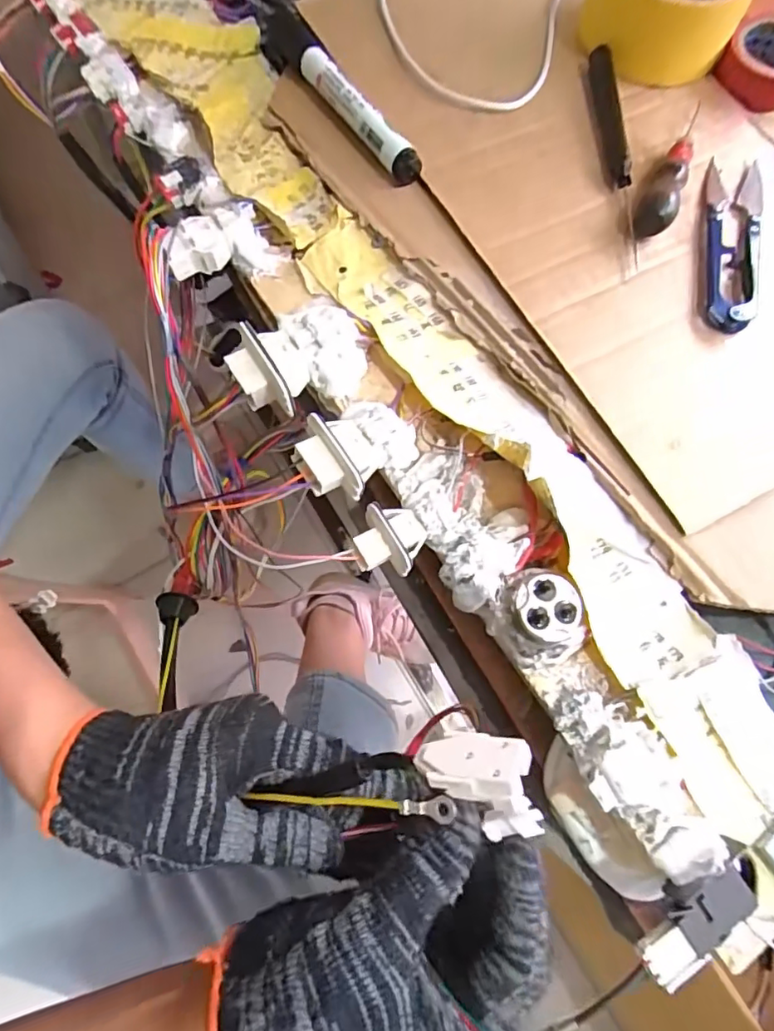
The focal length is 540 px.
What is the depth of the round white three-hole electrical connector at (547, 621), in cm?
21.5
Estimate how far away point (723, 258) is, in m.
0.274
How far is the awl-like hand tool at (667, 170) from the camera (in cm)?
28.3
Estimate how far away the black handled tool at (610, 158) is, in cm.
29.7
